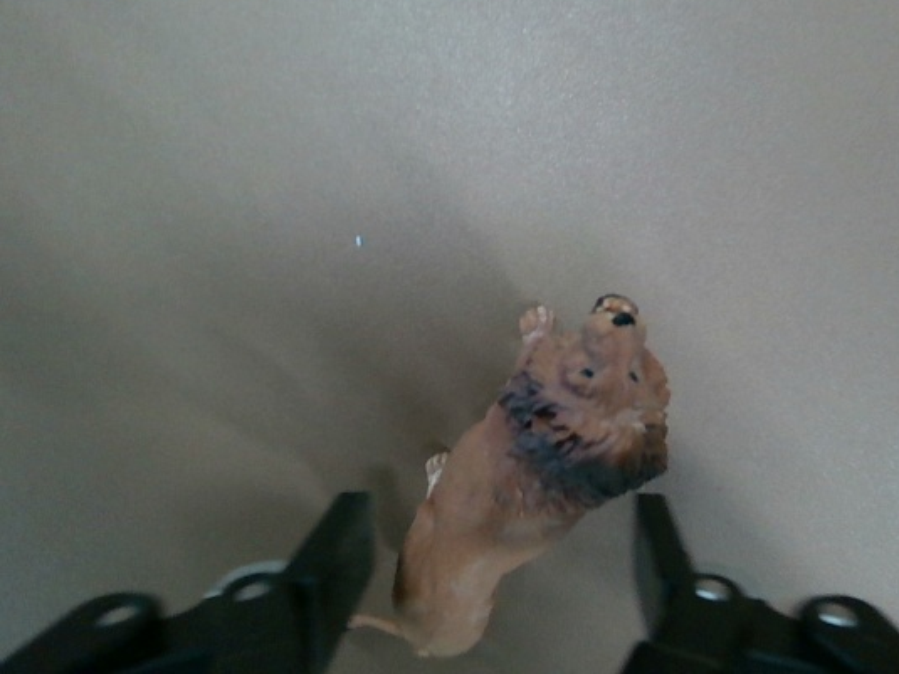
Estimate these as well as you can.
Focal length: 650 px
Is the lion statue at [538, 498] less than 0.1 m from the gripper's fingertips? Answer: Yes.
